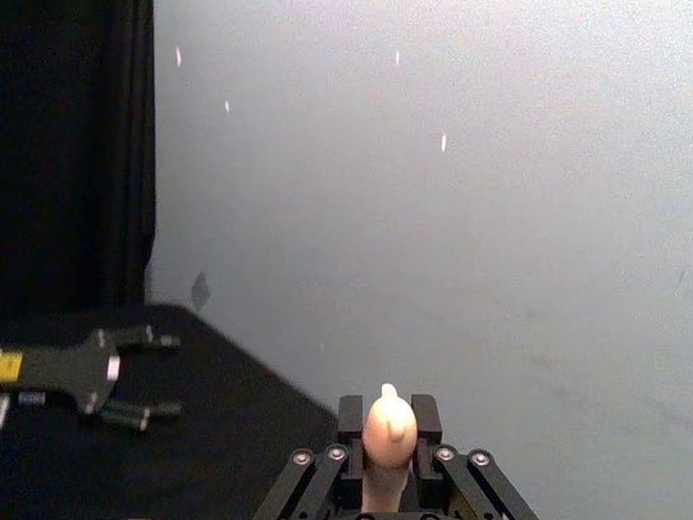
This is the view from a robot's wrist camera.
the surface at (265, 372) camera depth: 0.74 metres
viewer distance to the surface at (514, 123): 0.45 metres
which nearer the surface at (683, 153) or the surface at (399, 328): the surface at (683, 153)
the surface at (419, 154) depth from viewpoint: 0.53 metres
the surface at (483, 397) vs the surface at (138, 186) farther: the surface at (138, 186)
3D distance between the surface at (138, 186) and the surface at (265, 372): 0.50 metres
